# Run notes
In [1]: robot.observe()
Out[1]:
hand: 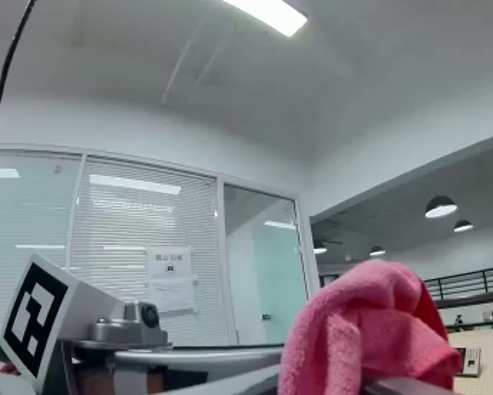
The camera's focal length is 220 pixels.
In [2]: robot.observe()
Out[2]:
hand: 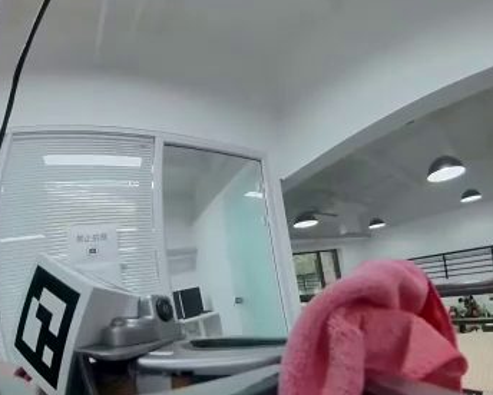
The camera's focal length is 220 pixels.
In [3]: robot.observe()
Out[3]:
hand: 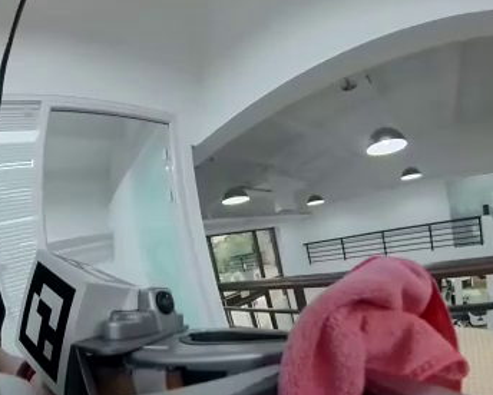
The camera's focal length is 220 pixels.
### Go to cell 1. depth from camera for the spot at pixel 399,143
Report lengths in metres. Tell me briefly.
It's 1.91 m away.

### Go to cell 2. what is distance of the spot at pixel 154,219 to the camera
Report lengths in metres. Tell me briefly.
Depth: 1.68 m.

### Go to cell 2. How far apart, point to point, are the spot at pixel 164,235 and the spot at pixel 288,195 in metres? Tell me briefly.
Close to 4.67 m.

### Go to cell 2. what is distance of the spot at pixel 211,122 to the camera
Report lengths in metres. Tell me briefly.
Estimated at 2.23 m.

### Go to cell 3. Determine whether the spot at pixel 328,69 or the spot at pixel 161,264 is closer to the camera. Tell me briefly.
That's the spot at pixel 328,69.

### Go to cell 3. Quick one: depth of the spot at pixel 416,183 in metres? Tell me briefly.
That's 5.72 m.

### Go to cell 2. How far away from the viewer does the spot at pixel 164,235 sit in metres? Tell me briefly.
I'd estimate 1.66 m.

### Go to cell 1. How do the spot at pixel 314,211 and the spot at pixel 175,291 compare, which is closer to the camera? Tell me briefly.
The spot at pixel 175,291 is closest.

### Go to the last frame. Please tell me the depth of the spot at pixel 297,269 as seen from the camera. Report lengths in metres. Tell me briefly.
Looks like 8.02 m.

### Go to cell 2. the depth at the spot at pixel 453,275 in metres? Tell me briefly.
The camera is 4.51 m from the spot at pixel 453,275.

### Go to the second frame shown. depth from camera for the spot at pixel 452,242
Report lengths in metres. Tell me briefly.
The camera is 4.79 m from the spot at pixel 452,242.

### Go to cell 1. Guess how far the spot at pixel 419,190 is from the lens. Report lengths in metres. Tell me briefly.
5.15 m, roughly.

